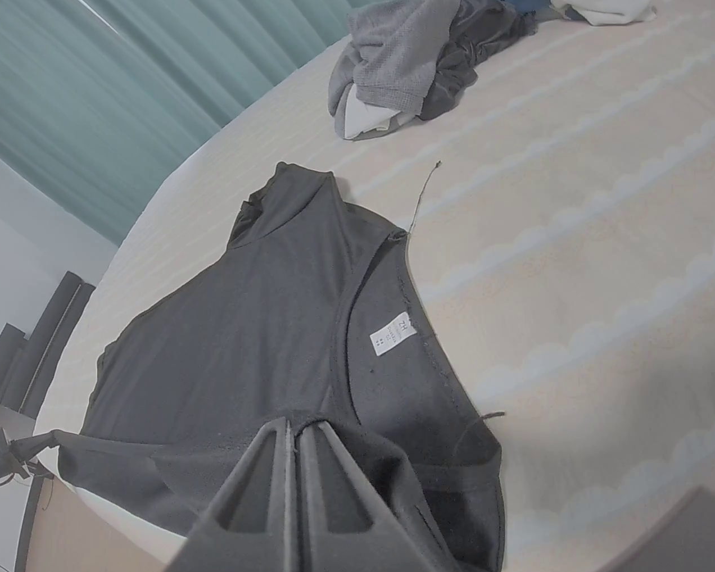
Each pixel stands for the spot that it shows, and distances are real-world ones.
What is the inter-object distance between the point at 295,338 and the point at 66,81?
219.1 cm

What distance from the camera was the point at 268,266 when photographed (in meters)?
0.317

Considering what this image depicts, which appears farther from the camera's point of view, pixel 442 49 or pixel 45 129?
pixel 45 129

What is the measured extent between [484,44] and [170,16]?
158.2 cm

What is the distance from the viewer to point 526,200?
207 mm

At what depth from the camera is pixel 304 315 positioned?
0.252 metres

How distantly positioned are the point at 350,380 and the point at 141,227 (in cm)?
114.8

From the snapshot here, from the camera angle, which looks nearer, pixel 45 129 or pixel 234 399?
pixel 234 399

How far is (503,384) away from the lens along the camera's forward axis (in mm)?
155

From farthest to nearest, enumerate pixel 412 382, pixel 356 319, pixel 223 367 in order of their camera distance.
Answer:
pixel 223 367
pixel 356 319
pixel 412 382

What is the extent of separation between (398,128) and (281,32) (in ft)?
4.423

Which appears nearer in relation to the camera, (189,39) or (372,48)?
(372,48)

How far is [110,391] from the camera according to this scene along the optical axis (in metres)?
0.359

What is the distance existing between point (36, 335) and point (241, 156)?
2.193m

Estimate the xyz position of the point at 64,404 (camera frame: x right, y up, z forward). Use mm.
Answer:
(-697, -316, 458)

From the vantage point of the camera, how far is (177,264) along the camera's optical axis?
0.484 m

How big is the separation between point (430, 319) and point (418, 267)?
0.151 ft

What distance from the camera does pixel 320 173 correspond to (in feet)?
1.162

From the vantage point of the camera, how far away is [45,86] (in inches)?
34.61

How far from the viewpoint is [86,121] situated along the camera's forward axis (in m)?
1.178

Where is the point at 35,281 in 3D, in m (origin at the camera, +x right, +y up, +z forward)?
(-2.437, -0.007, 1.371)

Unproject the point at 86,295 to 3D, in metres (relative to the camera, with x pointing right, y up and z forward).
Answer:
(-2.147, -0.108, 1.696)

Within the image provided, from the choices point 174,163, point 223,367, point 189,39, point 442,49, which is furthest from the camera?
point 174,163
